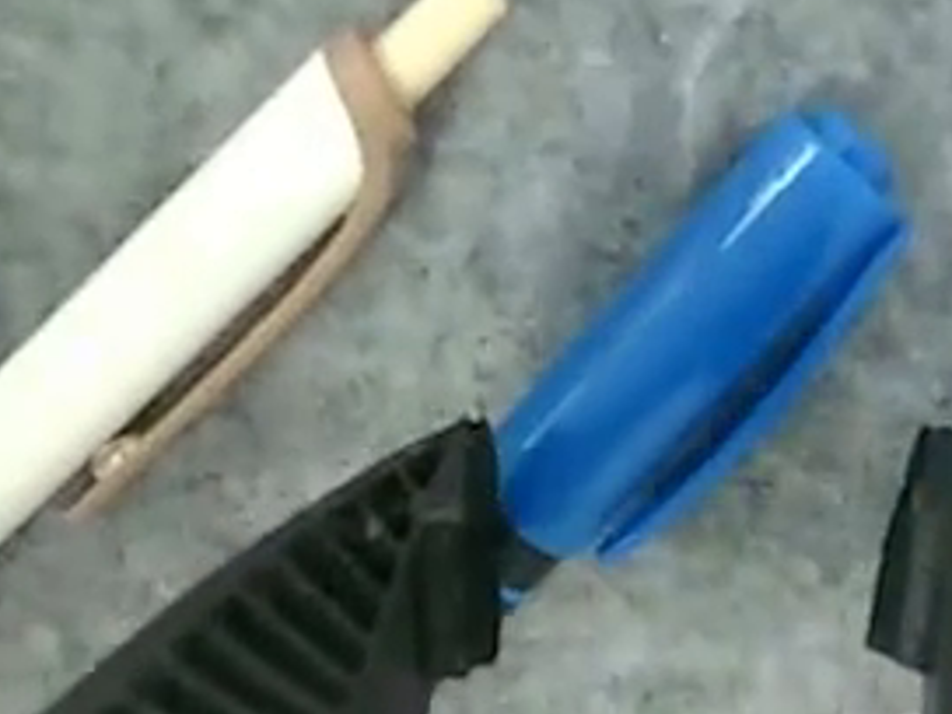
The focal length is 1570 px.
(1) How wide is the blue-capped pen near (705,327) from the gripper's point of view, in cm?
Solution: 1.6 centimetres
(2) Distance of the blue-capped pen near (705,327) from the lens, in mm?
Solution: 122 millimetres
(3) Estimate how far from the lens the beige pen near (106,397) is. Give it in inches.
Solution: 5.2 inches
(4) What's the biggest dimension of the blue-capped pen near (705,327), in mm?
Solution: 43 millimetres
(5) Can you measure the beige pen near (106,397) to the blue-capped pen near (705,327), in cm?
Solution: 5.1 centimetres
